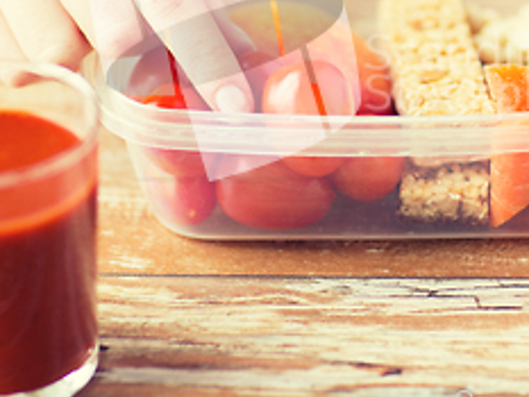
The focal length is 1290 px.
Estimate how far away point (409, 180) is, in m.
0.415
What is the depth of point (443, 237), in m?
0.431
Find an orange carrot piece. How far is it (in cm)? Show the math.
Pixel: (514, 164)
Edges: (507, 221), (516, 66)
Span in the image = sqrt((516 - 507)^2 + (221 - 66)^2) = 155 px
True span: about 5.0 cm
Depth = focal length * true span / span in the image = 1290 * 5.0 / 155 = 41.6 cm
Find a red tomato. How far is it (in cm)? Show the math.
Pixel: (275, 198)
Edges: (219, 196), (332, 200)
Span in the image = sqrt((332 - 219)^2 + (200 - 196)^2) = 113 px
True span: about 3.6 cm
Depth = focal length * true span / span in the image = 1290 * 3.6 / 113 = 41.1 cm
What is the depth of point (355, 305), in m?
0.402
